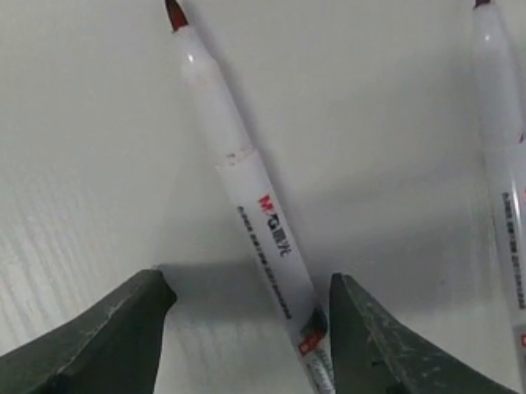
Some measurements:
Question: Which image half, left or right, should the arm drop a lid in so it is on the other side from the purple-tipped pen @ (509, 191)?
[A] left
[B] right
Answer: A

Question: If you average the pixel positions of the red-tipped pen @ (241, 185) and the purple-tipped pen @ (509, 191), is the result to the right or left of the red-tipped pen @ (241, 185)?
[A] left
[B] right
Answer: B

